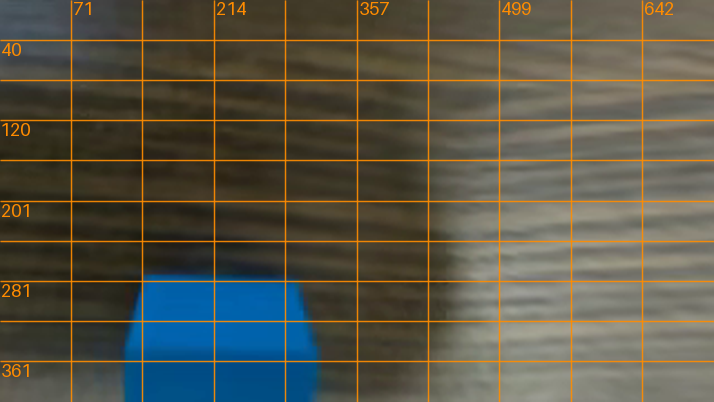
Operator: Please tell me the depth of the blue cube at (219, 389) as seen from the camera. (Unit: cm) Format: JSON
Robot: {"result_cm": 9.5}
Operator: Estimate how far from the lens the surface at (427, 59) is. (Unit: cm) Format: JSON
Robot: {"result_cm": 11.7}
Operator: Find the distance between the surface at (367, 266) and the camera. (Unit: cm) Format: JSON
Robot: {"result_cm": 12.3}
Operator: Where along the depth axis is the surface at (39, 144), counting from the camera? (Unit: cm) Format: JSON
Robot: {"result_cm": 10.8}
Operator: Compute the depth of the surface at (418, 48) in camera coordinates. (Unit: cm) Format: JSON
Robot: {"result_cm": 11.7}
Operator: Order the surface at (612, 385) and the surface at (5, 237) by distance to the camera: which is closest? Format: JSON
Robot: {"result": "surface at (5, 237)"}
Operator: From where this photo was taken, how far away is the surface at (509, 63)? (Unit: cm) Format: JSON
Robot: {"result_cm": 12.1}
